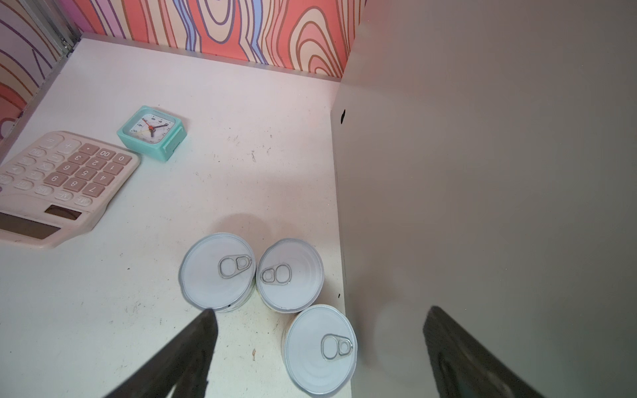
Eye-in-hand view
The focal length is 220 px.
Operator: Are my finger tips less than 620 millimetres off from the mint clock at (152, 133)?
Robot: yes
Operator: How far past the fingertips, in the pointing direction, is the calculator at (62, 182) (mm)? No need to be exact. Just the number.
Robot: 191
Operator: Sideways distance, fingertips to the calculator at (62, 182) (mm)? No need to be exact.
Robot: 311 to the left
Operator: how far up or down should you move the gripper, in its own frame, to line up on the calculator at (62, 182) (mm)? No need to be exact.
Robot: 21 down
